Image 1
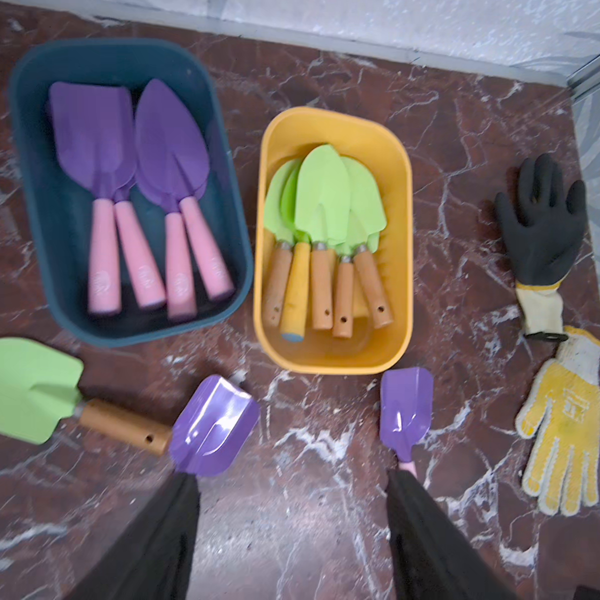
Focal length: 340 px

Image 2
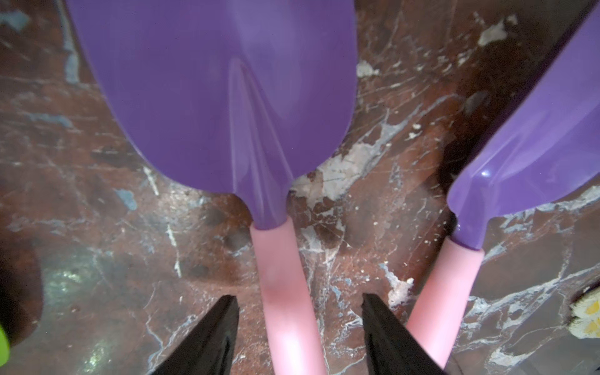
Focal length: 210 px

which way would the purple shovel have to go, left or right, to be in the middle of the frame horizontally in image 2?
left
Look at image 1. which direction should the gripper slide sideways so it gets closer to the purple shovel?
right
